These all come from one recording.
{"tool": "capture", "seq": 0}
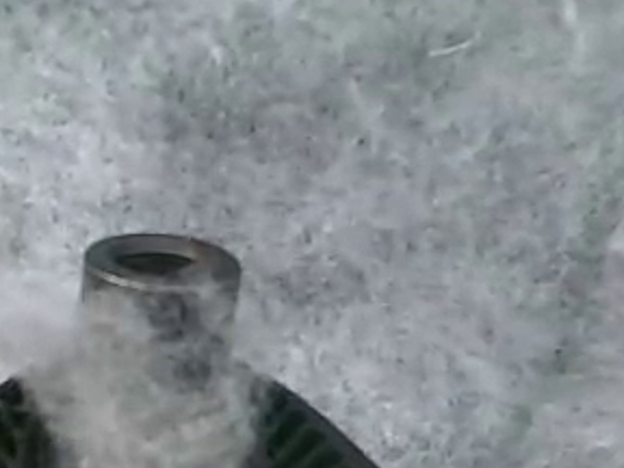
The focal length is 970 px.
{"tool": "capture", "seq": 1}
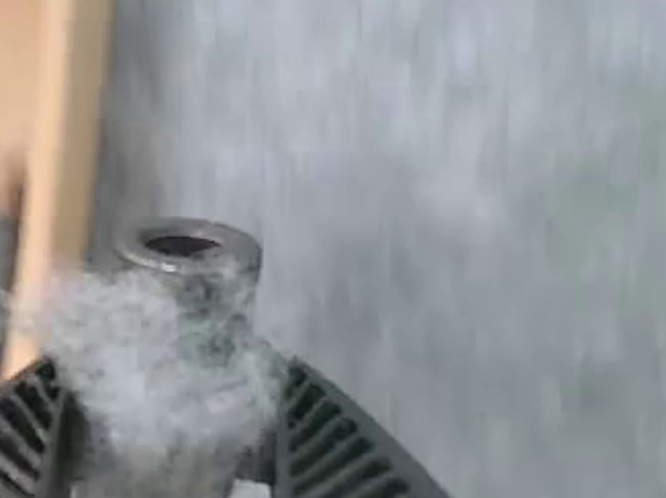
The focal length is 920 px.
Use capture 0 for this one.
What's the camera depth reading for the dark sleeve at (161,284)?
roughly 4.3 inches

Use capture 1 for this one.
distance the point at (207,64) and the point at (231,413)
roughly 6.3 inches

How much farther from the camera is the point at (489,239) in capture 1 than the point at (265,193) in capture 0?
3.4 inches

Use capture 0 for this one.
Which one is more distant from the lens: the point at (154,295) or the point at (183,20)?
the point at (183,20)

